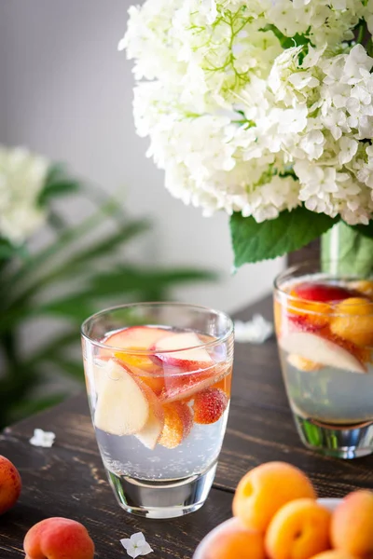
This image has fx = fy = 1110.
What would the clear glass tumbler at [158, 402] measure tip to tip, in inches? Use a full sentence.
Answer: The longest side of the clear glass tumbler at [158, 402] is approximately 4.5 in.
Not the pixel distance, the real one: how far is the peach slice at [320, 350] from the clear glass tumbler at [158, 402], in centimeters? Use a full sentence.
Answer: The clear glass tumbler at [158, 402] lies at a distance from the peach slice at [320, 350] of about 12.4 cm.
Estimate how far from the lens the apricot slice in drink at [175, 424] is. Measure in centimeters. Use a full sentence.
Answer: The apricot slice in drink at [175, 424] is at a depth of 58.0 cm.
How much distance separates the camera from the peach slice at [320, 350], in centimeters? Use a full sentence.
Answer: Looking through the camera, the peach slice at [320, 350] is about 65.6 cm away.
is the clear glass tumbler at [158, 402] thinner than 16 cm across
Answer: Yes
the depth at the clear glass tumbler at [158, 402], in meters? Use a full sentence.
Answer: Measured from the camera, the clear glass tumbler at [158, 402] is 0.576 m away.
